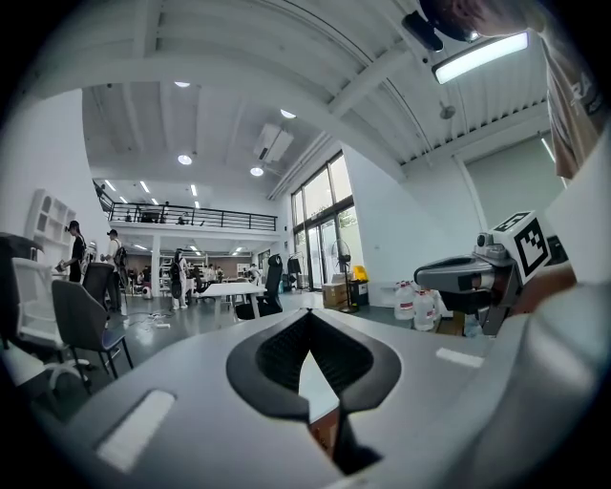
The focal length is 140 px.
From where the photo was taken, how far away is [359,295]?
9.064ft

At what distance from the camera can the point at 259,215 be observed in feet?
20.973

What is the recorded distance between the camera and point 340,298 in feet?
9.911

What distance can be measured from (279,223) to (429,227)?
573.9 cm

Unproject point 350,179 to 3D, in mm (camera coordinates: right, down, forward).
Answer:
(1126, -1539, 3456)

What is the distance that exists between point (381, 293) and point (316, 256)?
8.822 feet

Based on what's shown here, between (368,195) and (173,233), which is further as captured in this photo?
(173,233)

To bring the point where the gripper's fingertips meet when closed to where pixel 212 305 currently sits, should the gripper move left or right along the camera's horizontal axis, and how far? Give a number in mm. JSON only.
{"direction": "left", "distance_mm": 2652}

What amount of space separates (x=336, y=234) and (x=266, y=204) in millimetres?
4078

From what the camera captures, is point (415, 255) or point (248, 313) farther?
point (415, 255)

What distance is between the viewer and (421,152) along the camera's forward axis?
1.888 m

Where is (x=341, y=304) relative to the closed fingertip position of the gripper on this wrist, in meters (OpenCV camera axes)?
(0.755, 1.391, 2.879)

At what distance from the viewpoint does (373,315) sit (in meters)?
2.110

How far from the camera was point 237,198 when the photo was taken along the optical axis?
6.061m

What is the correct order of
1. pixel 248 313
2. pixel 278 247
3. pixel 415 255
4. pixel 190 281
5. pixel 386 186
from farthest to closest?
pixel 278 247 > pixel 190 281 > pixel 386 186 > pixel 415 255 > pixel 248 313

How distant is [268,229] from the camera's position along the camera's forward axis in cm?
657.3

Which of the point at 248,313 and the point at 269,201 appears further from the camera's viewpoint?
the point at 269,201

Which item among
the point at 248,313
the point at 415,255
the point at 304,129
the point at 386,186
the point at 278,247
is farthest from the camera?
the point at 278,247

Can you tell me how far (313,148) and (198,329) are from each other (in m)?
5.364

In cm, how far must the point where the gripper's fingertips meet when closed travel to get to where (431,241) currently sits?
280.5

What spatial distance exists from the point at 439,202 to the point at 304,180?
4823 millimetres

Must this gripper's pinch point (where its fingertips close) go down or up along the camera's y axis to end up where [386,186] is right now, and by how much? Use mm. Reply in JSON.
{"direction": "up", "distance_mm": 1142}

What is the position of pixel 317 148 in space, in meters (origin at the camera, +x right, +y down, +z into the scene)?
(0.338, -2.889, 4.153)

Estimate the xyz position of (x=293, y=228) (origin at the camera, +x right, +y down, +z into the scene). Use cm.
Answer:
(-56.6, -44.4, 611.7)

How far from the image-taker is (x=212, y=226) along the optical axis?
508.4 centimetres

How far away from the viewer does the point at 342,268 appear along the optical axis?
12.775 feet

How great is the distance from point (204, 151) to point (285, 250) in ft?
17.007
